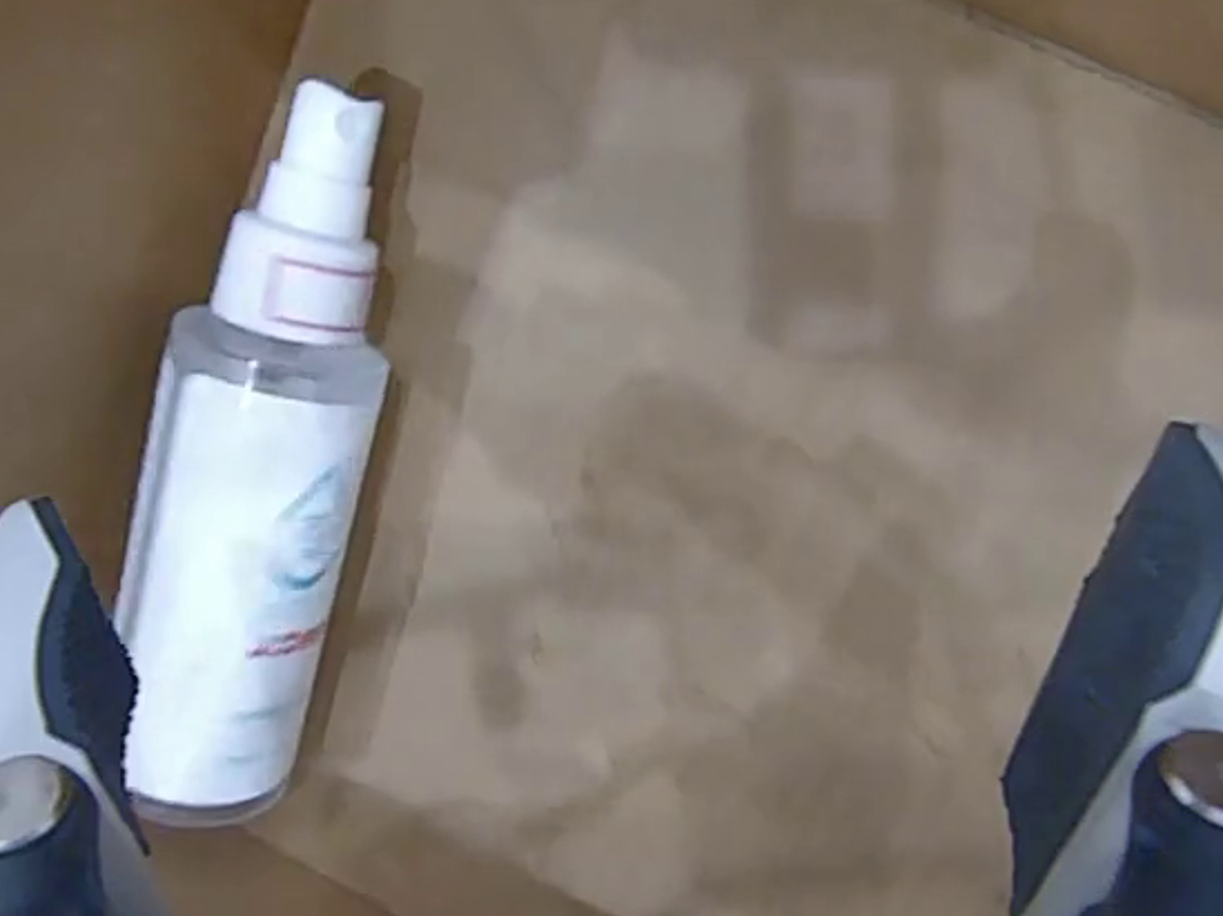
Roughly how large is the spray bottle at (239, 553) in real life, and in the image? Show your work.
Actual span: about 14.8 cm
Endpoints: (185, 824), (333, 83)
Span in pixels = sqrt((333 - 185)^2 + (824 - 83)^2) = 756 px
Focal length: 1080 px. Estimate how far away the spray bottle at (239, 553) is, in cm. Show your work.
Depth = focal length * actual span / span in pixels = 1080 * 14.8 / 756 = 21.1 cm
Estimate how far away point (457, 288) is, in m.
0.220
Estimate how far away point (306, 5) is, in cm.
21.6
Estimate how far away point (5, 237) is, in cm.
16.8
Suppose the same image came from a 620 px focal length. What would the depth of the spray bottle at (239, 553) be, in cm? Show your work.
Depth = focal length * actual span / span in pixels = 620 * 14.8 / 756 = 12.1 cm
